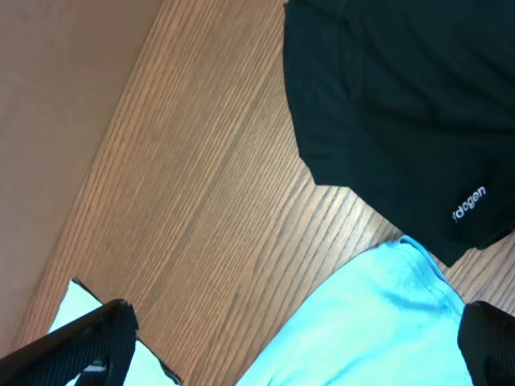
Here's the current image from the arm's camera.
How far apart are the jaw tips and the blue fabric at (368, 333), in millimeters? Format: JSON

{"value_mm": 256}

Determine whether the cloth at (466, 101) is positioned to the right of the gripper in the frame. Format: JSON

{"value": true}

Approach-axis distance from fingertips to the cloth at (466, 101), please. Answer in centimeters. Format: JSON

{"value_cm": 21.7}

